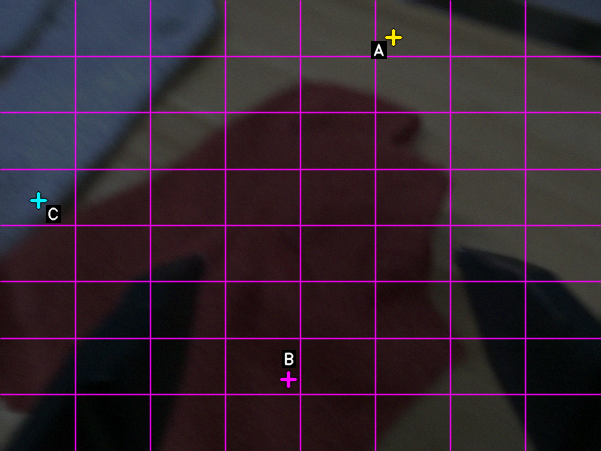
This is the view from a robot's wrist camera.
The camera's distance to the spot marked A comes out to eighteen centimetres.
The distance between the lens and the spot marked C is seventeen centimetres.
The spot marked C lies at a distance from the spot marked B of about fourteen centimetres.
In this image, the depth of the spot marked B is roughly twelve centimetres.
